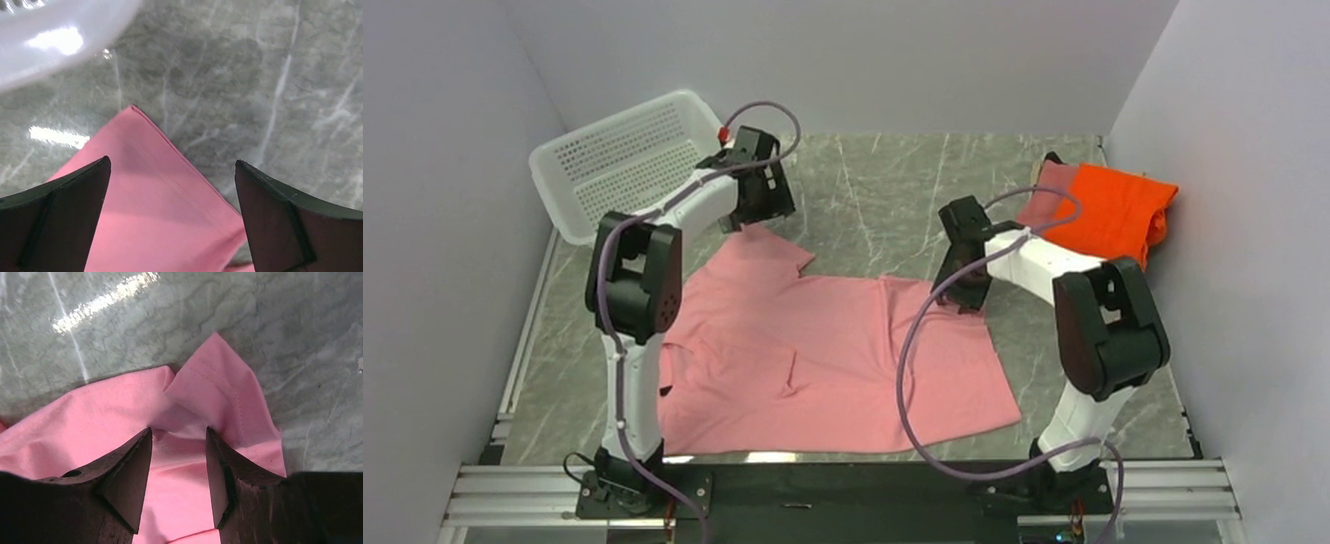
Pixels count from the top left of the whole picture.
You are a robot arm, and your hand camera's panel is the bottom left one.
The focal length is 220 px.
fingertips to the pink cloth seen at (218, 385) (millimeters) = 44
